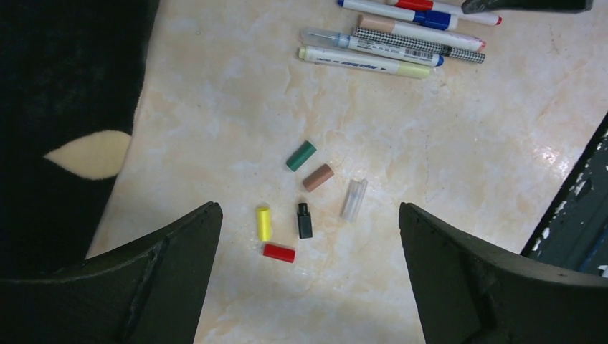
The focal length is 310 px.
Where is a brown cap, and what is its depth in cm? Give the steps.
Position in the image: (322, 175)
Edge pixels: (305, 188), (330, 168)
Size in the image = √((330 − 305)² + (188 − 168)²) = 32 px
Actual size ≈ 3.1 cm
Distance from the camera = focal length × actual size / size in the image = 310 × 3.1 / 32 = 30.0 cm
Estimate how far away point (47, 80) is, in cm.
18.9
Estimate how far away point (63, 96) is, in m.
0.20
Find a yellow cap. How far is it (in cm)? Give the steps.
Position in the image: (264, 232)
Edge pixels: (262, 206), (265, 240)
Size in the image = √((265 − 262)² + (240 − 206)²) = 34 px
Actual size ≈ 3.3 cm
Distance from the camera = focal length × actual size / size in the image = 310 × 3.3 / 34 = 30.1 cm
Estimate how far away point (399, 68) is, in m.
0.28
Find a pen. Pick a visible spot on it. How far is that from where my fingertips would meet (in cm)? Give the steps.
Where the fingertips would meet: at (309, 212), depth ≈ 14.9 cm
Pen: at (315, 36), depth ≈ 27.7 cm
Ahead = object depth − fingertip depth = 27.7 − 14.9 = 12.8 cm
Right of the fingertips ≈ 0.6 cm
Down from the fingertips ≈ -14.1 cm
Total distance = √(ahead² + right² + down²) = √(12.8² + 0.6² + (-14.1)²) = 19.1 cm
